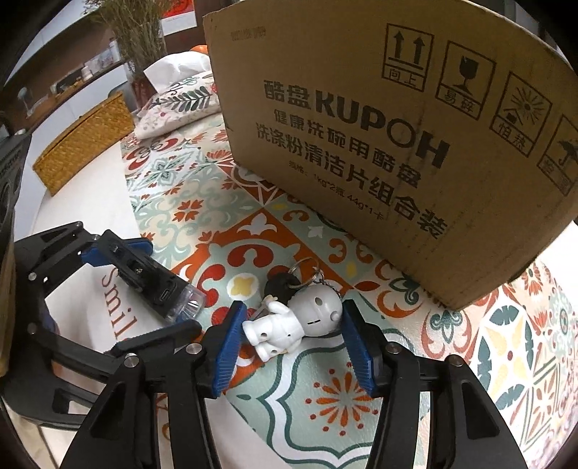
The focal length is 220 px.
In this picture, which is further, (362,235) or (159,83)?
(159,83)

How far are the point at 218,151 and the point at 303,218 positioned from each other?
141 millimetres

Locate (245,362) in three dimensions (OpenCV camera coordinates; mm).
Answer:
(-26, 63, 109)

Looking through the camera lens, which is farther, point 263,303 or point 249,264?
point 249,264

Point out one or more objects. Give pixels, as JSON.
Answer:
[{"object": "wicker box", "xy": [82, 144]}]

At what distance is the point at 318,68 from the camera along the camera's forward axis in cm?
7.6

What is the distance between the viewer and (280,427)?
0.089 meters

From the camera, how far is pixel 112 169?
24.3 cm

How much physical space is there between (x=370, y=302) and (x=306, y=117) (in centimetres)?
11.1

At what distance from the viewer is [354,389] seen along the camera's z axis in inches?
3.87

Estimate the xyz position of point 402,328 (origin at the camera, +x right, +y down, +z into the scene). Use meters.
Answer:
(0.065, 0.047, 0.115)

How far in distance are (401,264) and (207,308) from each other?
12.4 centimetres

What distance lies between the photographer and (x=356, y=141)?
0.093 m

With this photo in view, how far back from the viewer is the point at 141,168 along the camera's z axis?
0.744 feet

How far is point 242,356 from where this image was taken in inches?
4.39

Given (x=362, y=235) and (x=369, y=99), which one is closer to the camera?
(x=369, y=99)

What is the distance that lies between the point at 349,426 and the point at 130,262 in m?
0.148

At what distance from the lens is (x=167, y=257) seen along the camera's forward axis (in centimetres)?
15.0
